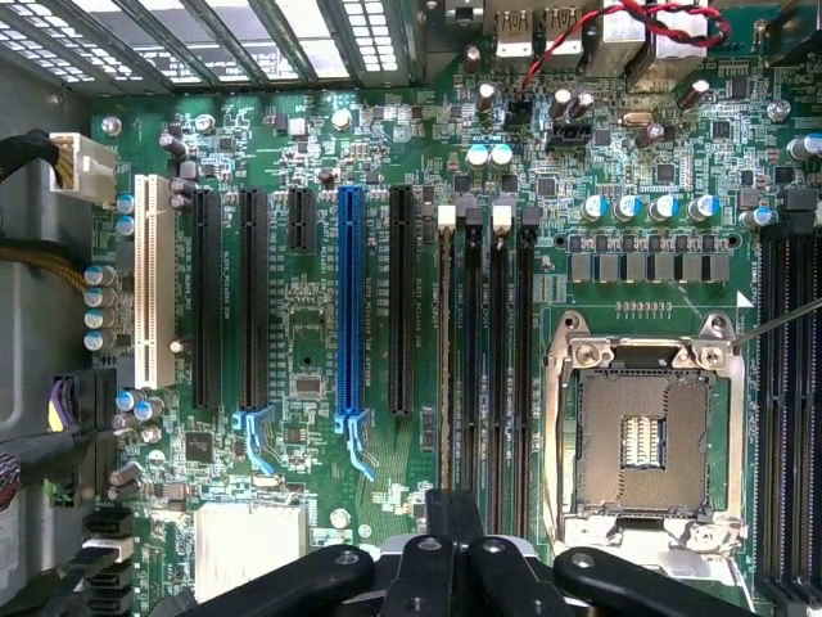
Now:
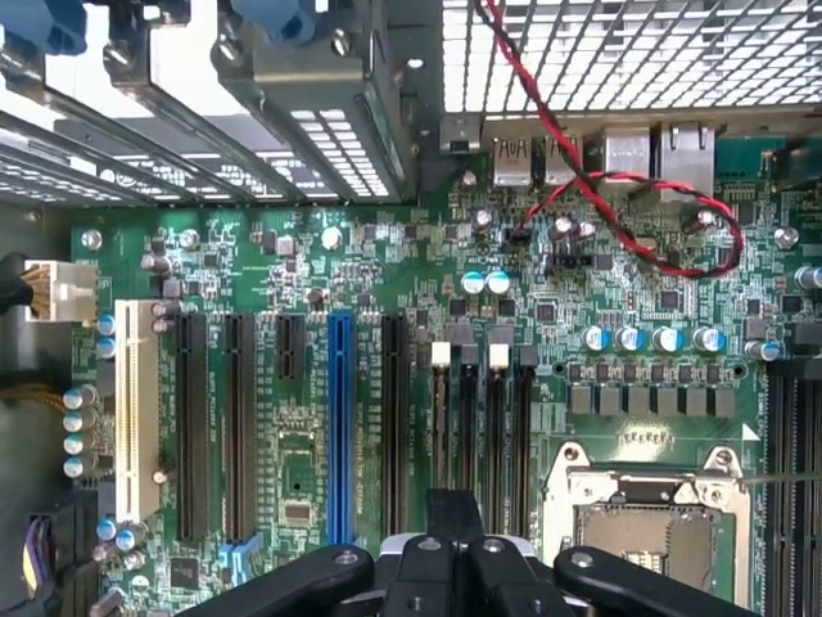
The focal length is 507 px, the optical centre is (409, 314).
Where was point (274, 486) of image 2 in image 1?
[285, 361]
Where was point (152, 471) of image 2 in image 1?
[169, 341]
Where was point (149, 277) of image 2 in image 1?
[167, 159]
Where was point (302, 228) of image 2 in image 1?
[313, 111]
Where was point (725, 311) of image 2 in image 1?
[719, 183]
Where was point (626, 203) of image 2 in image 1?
[623, 81]
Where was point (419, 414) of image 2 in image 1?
[425, 287]
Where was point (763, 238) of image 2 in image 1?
[756, 112]
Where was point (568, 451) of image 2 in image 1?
[569, 321]
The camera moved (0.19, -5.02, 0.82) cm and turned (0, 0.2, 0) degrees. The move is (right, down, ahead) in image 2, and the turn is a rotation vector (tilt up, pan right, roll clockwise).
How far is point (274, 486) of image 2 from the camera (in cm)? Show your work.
Match in image 1: (285, 361)
Lens distortion: small
With the camera's turn undone = (285, 361) rotated by (0, -0.2, 0) degrees = (283, 361)
Shift in y = 361 − 486 = -125 px
Pixels from centre = 361 − 314 = 47 px
Depth = (focal length × move down − pixels from centre × move ahead) / shift = (507 × (-5.02) − 47 × 0.82) / (-125) = (-2545.14 − 38.54) / (-125) = -2583.68 / (-125) = 20.7 cm
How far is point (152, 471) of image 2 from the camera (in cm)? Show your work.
Match in image 1: (169, 341)
Lens distortion: small
With the camera's turn undone = (169, 341) rotated by (0, -0.2, 0) degrees = (167, 341)
Shift in y = 341 − 471 = -130 px
Pixels from centre = 341 − 314 = 27 px
Depth = (focal length × move down − pixels from centre × move ahead) / shift = (507 × (-5.02) − 27 × 0.82) / (-130) = (-2545.14 − 22.14) / (-130) = -2567.28 / (-130) = 19.7 cm
